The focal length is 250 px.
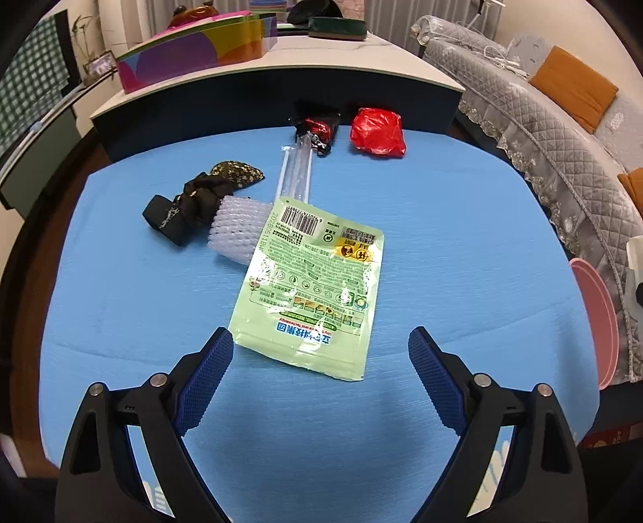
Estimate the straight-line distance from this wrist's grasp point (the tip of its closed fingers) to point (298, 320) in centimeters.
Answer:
3.6

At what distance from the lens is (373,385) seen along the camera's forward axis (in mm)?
156

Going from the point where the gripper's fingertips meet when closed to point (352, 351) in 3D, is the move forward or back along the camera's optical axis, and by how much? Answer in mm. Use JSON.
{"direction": "forward", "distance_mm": 34}

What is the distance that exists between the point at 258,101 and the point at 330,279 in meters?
0.256

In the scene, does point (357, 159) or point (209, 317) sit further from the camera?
point (357, 159)

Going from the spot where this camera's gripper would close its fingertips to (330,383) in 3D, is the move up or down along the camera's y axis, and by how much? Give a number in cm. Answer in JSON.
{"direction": "down", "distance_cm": 4.9}

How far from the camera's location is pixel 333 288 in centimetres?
18.0

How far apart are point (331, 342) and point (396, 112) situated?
30.9 cm

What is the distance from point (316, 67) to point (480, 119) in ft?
3.076

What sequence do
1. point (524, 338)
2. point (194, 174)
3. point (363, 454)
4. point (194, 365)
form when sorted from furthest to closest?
point (194, 174) → point (524, 338) → point (363, 454) → point (194, 365)

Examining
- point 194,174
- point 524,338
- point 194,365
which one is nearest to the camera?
point 194,365

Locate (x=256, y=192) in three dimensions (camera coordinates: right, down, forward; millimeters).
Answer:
(-67, -72, 243)

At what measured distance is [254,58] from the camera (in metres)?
0.250

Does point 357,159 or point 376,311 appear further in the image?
point 357,159

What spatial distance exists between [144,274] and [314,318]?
16.6cm

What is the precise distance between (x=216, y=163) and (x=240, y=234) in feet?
0.506

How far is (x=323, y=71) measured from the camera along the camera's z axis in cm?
24.0

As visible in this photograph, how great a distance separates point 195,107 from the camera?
25.9 centimetres

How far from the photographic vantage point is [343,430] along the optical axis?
5.47 inches

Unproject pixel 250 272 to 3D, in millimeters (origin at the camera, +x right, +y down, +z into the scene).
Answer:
(-49, 7, 163)

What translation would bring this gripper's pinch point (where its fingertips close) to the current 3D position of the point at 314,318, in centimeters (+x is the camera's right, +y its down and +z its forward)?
(-0.5, 0.3, 3.5)

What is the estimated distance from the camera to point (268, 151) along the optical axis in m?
0.279

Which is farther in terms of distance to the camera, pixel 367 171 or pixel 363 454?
pixel 367 171

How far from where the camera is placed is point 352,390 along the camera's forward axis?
0.506 feet

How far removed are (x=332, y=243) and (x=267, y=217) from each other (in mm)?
55

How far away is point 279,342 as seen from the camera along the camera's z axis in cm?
15.5

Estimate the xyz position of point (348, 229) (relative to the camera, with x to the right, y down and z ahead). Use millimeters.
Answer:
(21, -26, 190)
